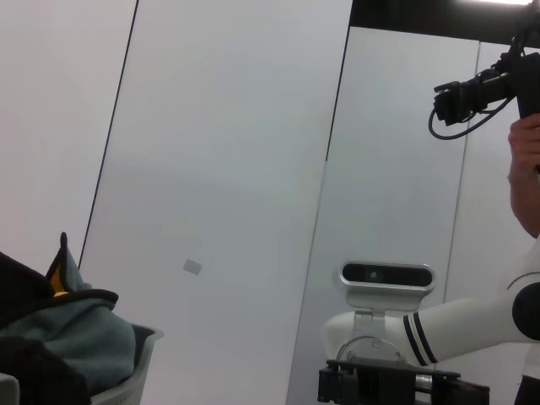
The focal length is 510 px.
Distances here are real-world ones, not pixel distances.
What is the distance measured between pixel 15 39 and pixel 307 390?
38.99 inches

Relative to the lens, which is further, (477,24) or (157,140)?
(477,24)

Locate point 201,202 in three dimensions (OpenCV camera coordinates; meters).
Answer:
(-0.104, -0.003, 0.844)

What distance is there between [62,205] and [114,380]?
0.444m

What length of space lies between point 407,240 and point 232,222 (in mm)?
592

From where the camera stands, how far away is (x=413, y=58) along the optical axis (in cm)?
130.2

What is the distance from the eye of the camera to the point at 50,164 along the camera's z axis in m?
0.739

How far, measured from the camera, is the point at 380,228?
50.19 inches

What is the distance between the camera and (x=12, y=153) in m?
0.662

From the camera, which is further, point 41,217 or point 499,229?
point 499,229

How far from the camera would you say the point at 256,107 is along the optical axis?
0.847 metres

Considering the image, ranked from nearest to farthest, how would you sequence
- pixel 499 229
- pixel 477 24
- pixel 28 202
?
pixel 28 202 → pixel 499 229 → pixel 477 24

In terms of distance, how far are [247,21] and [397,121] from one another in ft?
1.892

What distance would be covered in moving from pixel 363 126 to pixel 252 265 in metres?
0.598

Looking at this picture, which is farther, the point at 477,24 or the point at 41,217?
the point at 477,24

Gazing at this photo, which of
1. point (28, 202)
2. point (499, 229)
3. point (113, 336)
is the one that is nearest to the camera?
point (113, 336)

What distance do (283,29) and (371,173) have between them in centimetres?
53.7

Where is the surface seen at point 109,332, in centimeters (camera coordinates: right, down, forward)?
(-13.9, 11.5, 46.4)

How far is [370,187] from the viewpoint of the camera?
1.282m

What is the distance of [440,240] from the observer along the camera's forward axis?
1272 millimetres

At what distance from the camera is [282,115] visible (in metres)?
0.845

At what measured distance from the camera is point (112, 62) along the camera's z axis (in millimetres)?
822

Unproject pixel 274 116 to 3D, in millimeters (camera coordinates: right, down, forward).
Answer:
(17, -147, 845)
